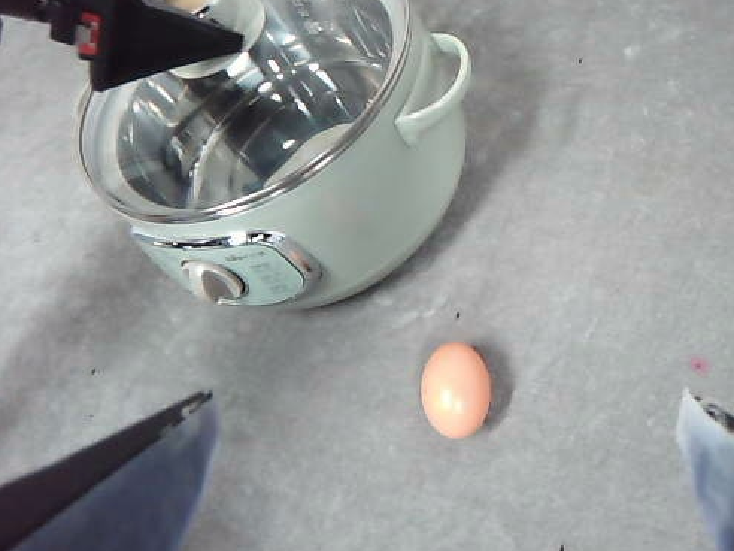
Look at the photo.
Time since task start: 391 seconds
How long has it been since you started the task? It has been 391 seconds since I started the task.
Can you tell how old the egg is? No, I can't tell the egg's age from what I see.
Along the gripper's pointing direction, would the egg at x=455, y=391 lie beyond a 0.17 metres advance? yes
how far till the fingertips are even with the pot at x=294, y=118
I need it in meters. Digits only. 0.425
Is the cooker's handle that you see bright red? No, it's pale green.
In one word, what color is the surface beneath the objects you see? Gray
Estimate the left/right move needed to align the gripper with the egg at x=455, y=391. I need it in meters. left: 0.004
